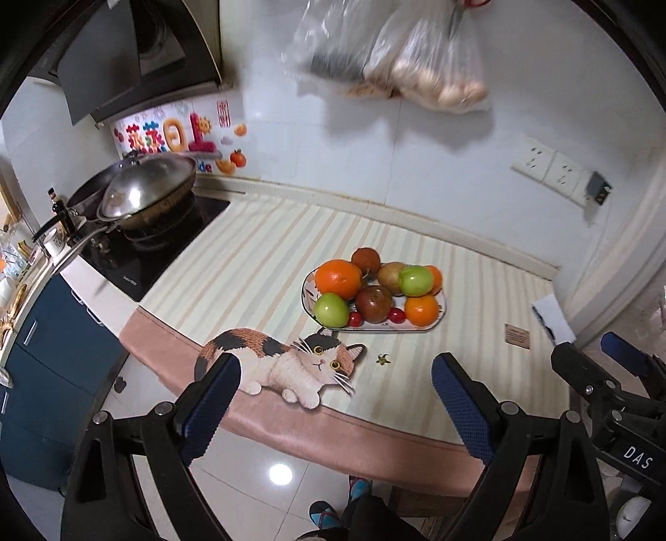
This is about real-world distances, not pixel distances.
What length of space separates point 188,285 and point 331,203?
0.42 metres

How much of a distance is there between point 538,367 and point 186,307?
2.475 feet

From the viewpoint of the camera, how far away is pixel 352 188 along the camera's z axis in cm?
62.4

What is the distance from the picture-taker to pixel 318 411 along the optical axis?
0.36m

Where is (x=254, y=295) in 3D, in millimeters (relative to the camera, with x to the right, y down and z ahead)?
(-160, 25, 491)

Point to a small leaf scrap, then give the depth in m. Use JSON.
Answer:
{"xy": [382, 359], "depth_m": 0.416}

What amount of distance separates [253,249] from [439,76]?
0.53m

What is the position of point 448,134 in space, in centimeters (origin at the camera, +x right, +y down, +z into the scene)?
(23.5, -30.9, 42.8)

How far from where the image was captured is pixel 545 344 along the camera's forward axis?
427mm

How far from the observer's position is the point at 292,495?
787 mm

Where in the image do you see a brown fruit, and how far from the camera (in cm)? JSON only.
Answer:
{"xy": [365, 259], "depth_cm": 46.9}

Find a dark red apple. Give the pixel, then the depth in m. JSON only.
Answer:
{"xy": [374, 304], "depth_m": 0.418}

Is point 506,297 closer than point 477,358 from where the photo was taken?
No

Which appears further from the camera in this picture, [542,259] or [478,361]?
[542,259]

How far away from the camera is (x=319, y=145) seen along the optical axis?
0.56 metres

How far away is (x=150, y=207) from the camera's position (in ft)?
1.49

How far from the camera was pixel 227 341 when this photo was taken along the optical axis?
0.42 metres

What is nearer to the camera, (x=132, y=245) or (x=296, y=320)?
(x=296, y=320)

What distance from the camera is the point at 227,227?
2.038ft

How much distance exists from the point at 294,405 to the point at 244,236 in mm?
420

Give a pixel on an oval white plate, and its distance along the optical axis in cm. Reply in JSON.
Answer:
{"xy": [440, 311], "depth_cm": 45.3}

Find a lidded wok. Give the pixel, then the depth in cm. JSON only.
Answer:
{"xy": [146, 192], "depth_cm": 45.6}
